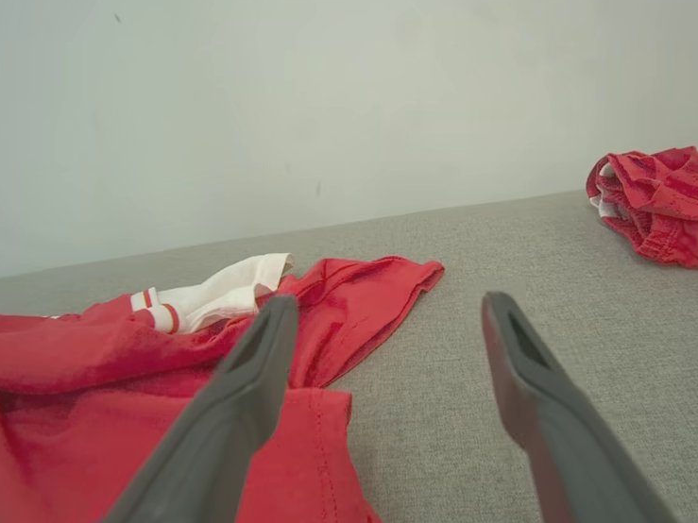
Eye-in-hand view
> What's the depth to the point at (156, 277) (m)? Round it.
0.45 m or so.
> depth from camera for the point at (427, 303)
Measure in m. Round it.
It's roughly 0.31 m from the lens.
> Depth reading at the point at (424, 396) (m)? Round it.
That's 0.24 m.
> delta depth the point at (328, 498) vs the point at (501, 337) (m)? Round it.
By about 0.09 m.
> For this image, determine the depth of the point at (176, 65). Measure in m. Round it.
Somewhere near 0.61 m.
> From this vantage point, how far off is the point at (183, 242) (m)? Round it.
It's about 0.71 m away.
